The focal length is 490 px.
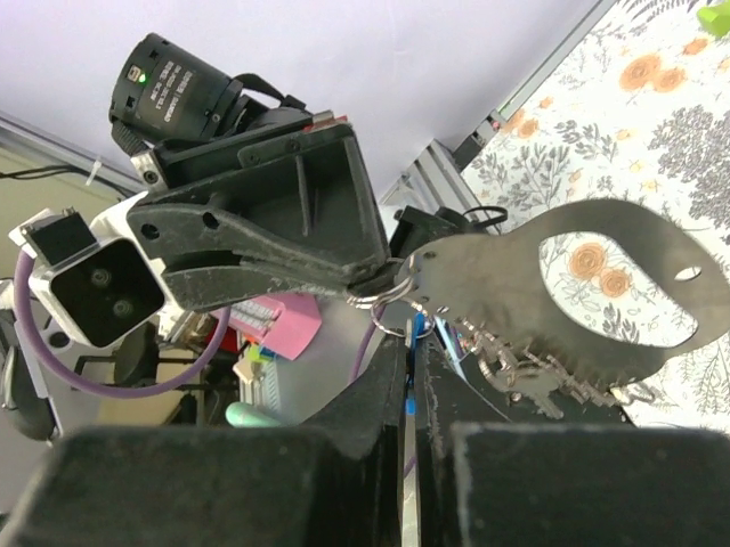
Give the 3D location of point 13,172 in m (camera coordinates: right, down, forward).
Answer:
(-0.459, -0.132, 0.692)

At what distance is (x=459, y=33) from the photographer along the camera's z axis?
664 millimetres

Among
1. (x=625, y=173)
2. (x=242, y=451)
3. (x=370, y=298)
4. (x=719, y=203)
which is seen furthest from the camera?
(x=625, y=173)

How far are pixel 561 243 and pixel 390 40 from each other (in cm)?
36.1

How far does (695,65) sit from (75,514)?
1.907ft

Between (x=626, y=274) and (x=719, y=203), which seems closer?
(x=719, y=203)

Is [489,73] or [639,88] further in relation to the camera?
[489,73]

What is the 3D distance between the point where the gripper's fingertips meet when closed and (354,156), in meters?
0.086

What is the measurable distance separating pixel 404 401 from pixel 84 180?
70.7cm

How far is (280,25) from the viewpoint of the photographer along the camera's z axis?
0.622 m

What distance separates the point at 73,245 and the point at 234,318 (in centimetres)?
56.2

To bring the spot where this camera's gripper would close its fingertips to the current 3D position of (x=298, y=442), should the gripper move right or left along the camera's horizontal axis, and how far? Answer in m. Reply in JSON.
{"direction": "left", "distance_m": 0.019}

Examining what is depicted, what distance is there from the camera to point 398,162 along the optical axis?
2.555 feet

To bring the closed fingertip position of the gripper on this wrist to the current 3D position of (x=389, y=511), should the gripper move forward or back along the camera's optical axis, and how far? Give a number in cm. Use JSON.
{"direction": "back", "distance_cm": 9.1}

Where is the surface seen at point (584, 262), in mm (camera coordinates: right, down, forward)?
(218, -11, 470)

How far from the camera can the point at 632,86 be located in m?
0.502

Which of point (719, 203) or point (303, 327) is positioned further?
point (303, 327)

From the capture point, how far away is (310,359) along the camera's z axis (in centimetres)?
80.5

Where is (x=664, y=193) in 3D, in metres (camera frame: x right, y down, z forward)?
(0.276, -0.074, 0.429)

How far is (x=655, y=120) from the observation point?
465 millimetres

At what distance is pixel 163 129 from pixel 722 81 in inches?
18.51

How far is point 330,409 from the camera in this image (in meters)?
0.088

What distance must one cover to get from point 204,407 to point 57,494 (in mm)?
2822

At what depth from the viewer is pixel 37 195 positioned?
729 mm

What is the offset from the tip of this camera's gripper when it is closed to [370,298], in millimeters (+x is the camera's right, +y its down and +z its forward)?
(-12, -12, 9)

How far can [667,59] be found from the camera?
47.7 centimetres

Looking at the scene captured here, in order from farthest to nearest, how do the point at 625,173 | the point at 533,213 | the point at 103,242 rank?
the point at 533,213 > the point at 625,173 > the point at 103,242
